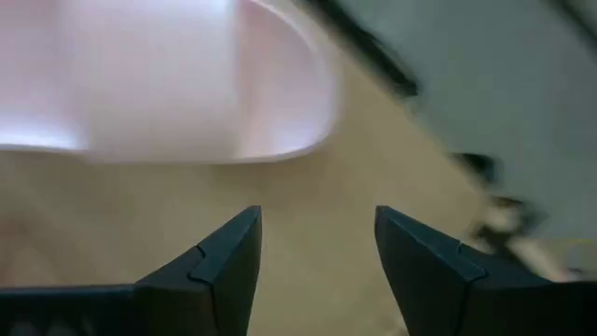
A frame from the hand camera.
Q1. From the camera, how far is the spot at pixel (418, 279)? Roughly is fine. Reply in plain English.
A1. 8 cm or so.

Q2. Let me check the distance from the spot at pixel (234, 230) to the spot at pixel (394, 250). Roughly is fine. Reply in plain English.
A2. Just about 5 cm.

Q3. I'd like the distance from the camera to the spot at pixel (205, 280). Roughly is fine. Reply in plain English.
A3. 6 cm from the camera.

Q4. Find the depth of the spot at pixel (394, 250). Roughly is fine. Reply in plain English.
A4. Somewhere near 9 cm.

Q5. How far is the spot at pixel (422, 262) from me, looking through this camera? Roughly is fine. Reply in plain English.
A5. Maybe 8 cm.

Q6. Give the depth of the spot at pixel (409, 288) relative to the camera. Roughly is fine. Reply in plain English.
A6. 8 cm, roughly.

